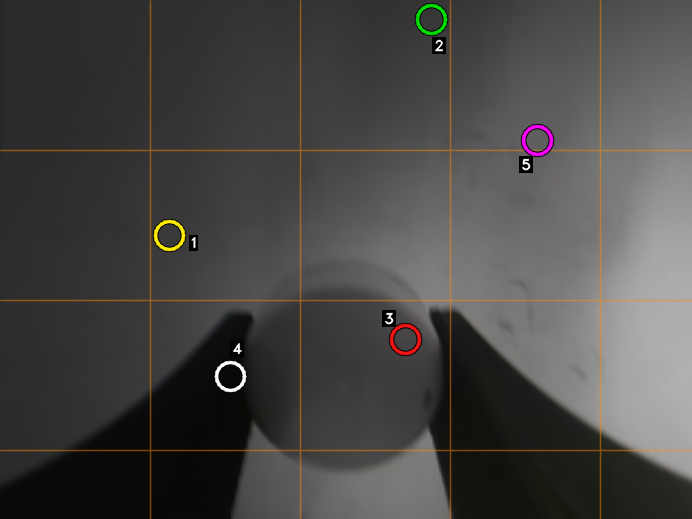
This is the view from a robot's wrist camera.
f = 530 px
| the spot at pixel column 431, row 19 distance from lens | 16 cm |
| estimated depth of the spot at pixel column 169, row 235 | 18 cm |
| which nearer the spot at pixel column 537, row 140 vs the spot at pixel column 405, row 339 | the spot at pixel column 405, row 339 |
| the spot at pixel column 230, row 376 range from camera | 9 cm |
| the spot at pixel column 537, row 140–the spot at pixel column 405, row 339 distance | 10 cm |
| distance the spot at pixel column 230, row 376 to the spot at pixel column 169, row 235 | 9 cm |
